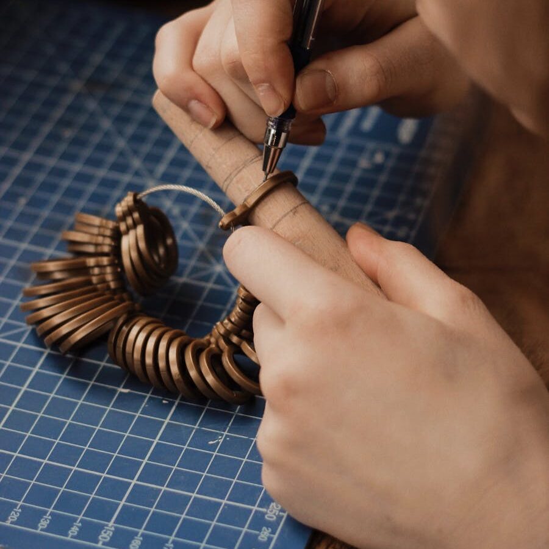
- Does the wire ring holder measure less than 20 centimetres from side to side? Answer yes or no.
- Yes.
